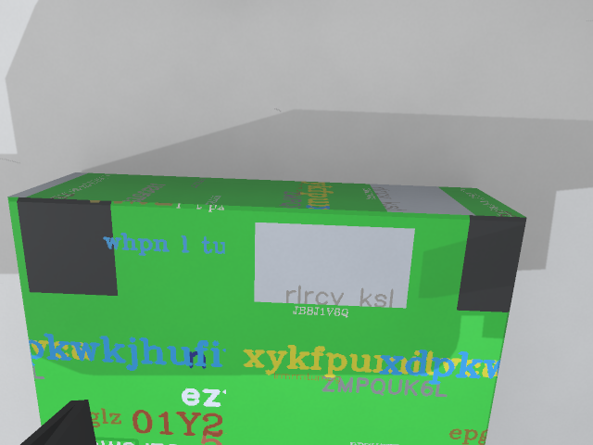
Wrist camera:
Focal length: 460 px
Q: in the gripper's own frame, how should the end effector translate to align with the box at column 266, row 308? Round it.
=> Left 0.02 m, up 0.01 m.
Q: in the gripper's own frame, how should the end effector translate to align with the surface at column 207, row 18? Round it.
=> Left 0.03 m, up 0.07 m.
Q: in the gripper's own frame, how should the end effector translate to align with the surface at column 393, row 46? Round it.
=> Right 0.01 m, up 0.06 m.
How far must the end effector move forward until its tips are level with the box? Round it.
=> Roughly 0.03 m.
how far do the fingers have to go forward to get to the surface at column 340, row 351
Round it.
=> Roughly 0.03 m.
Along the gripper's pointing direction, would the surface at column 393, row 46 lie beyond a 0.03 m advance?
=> Yes.
